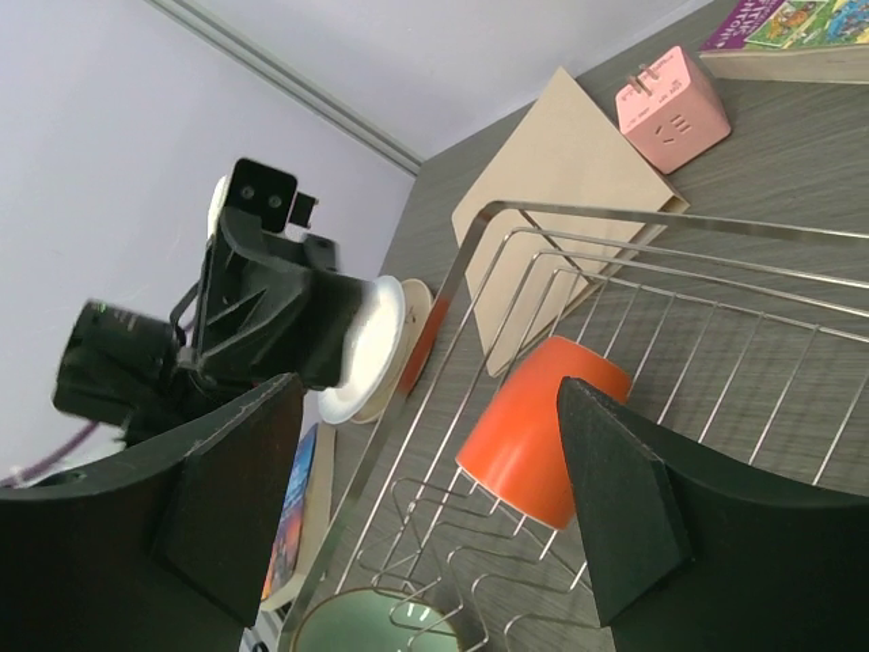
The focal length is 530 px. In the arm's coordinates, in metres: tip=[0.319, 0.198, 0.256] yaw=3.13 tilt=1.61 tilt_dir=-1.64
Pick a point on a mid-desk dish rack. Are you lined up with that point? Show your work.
Mid-desk dish rack: at (743, 349)
Spot straight below the gripper: (814, 576)
Error right in the image ≈ 0.022 m (measured parallel to the ground, though from here the point appears left of the landing spot)
Error up in the image ≈ 0.127 m
Image right, in the arm's axes = (cos(yaw), sin(yaw)) = (cos(3.13), sin(3.13)) = (-1.000, 0.012)
Image up, in the arm's axes = (-sin(yaw), cos(yaw)) = (-0.012, -1.000)
Move = error right × image right + error up × image up = 0.022 × (-1.000, 0.012) + 0.127 × (-0.012, -1.000) = (-0.024, -0.127) m
Target = tip + move = (0.319, 0.198) + (-0.024, -0.127) = (0.295, 0.071) m
Length of the move = √((-0.024)² + (-0.127)²) = 0.129 m
Lined up (within 0.02 m)? 0.129 ≥ 0.02, so no
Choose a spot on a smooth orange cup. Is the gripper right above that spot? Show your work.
Smooth orange cup: at (511, 454)
Spot straight below the gripper: (814, 576)
Error right in the image ≈ -0.094 m
Error up in the image ≈ 0.071 m
Image right, in the arm's axes = (cos(yaw), sin(yaw)) = (cos(3.13), sin(3.13)) = (-1.000, 0.012)
Image up, in the arm's axes = (-sin(yaw), cos(yaw)) = (-0.012, -1.000)
Move = error right × image right + error up × image up = -0.094 × (-1.000, 0.012) + 0.071 × (-0.012, -1.000) = (0.093, -0.072) m
Target = tip + move = (0.319, 0.198) + (0.093, -0.072) = (0.412, 0.126) m
Length of the move = √(0.093² + (-0.072)²) = 0.118 m
Lined up (within 0.02 m)? 0.118 ≥ 0.02, so no
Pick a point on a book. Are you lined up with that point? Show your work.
Book: at (770, 40)
Spot straight below the gripper: (814, 576)
Error right in the image ≈ 0.142 m (measured parallel to the ground, though from here the point appears left of the landing spot)
Error up in the image ≈ 0.315 m
Image right, in the arm's axes = (cos(yaw), sin(yaw)) = (cos(3.13), sin(3.13)) = (-1.000, 0.012)
Image up, in the arm's axes = (-sin(yaw), cos(yaw)) = (-0.012, -1.000)
Move = error right × image right + error up × image up = 0.142 × (-1.000, 0.012) + 0.315 × (-0.012, -1.000) = (-0.146, -0.313) m
Target = tip + move = (0.319, 0.198) + (-0.146, -0.313) = (0.173, -0.115) m
Length of the move = √((-0.146)² + (-0.313)²) = 0.345 m
Lined up (within 0.02 m)? 0.345 ≥ 0.02, so no
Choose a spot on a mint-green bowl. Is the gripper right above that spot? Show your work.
Mint-green bowl: at (348, 624)
Spot straight below the gripper: (814, 576)
Error right in the image ≈ -0.293 m
Error up in the image ≈ 0.023 m (measured parallel to the ground, though from here the point appears below the landing spot)
Image right, in the arm's axes = (cos(yaw), sin(yaw)) = (cos(3.13), sin(3.13)) = (-1.000, 0.012)
Image up, in the arm's axes = (-sin(yaw), cos(yaw)) = (-0.012, -1.000)
Move = error right × image right + error up × image up = -0.293 × (-1.000, 0.012) + 0.023 × (-0.012, -1.000) = (0.293, -0.027) m
Target = tip + move = (0.319, 0.198) + (0.293, -0.027) = (0.612, 0.171) m
Length of the move = √(0.293² + (-0.027)²) = 0.294 m
Lined up (within 0.02 m)? 0.294 ≥ 0.02, so no
